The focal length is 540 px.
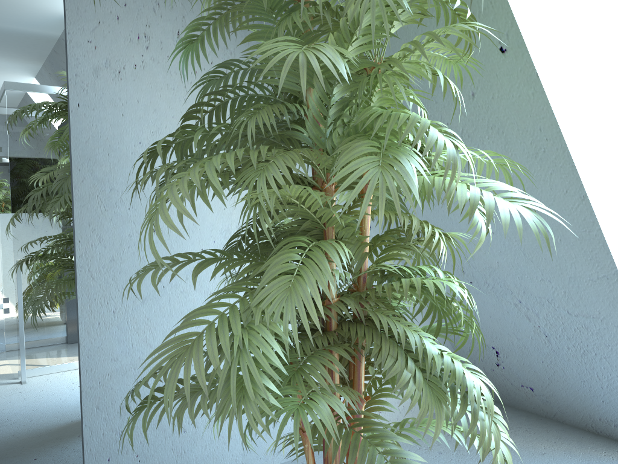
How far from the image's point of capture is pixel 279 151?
1.07 metres

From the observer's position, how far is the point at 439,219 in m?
2.37

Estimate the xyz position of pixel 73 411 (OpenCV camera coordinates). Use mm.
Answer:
(-857, 651, 1947)

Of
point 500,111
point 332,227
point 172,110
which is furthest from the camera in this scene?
point 172,110

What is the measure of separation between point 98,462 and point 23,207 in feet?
3.18

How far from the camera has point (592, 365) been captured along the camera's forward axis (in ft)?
7.62

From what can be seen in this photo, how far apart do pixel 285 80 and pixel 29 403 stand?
1.44 m

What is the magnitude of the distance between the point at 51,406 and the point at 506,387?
2271mm

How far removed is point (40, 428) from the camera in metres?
1.89

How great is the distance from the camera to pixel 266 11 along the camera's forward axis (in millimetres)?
1085

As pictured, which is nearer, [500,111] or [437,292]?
[437,292]

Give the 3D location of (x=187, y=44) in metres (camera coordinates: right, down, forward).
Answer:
(-0.31, -0.48, 1.38)

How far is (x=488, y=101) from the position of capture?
179 cm

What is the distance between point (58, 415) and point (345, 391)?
1.35m

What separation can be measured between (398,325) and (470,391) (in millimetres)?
193

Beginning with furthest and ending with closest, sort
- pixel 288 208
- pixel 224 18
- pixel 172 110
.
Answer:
pixel 172 110 → pixel 224 18 → pixel 288 208

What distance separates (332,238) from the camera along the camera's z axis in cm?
112

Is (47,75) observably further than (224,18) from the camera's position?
Yes

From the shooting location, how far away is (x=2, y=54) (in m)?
1.81

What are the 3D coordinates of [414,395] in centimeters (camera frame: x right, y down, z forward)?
(20, 32, 104)

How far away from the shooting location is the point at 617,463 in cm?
235

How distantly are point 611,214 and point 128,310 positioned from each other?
1.78m

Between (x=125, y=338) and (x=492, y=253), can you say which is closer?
(x=125, y=338)
